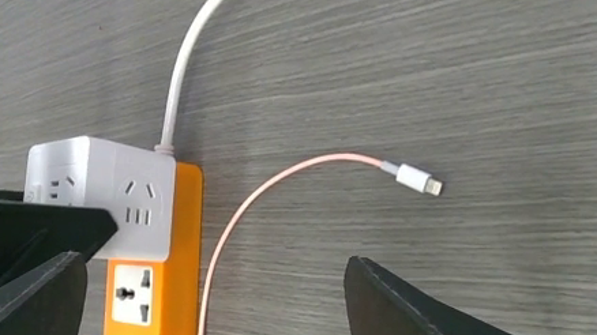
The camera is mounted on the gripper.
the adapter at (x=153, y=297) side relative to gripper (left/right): left
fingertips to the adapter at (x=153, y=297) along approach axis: 7.0 centimeters
